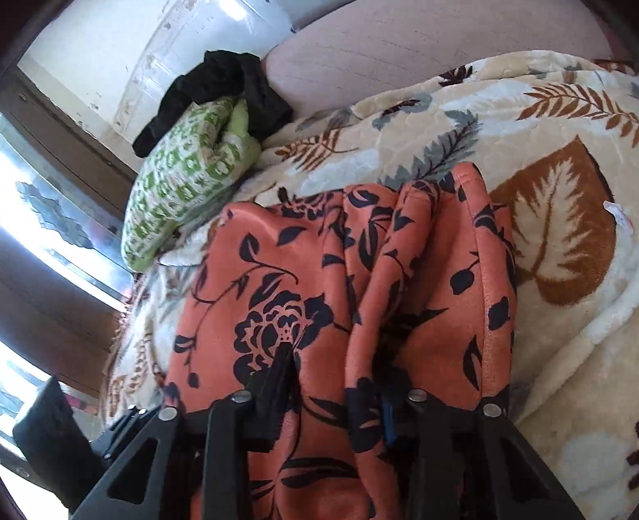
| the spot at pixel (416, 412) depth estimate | 6 cm |
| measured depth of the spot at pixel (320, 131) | 38 cm |
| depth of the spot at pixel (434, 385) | 8 cm |
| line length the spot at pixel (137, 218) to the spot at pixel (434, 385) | 63 cm |
